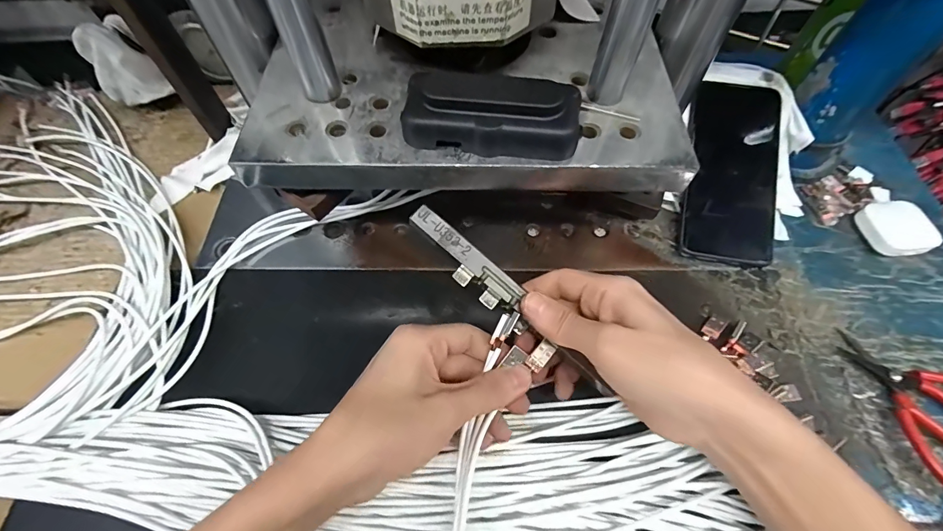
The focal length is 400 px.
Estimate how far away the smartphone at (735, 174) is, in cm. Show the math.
Opposite edges: (741, 86), (724, 263)
Actual size across the line of sight ≈ 15.6 cm
Size in the image = √((741 − 724)² + (263 − 86)²) = 178 px
Depth = focal length × actual size / size in the image = 400 × 15.6 / 178 = 35.1 cm
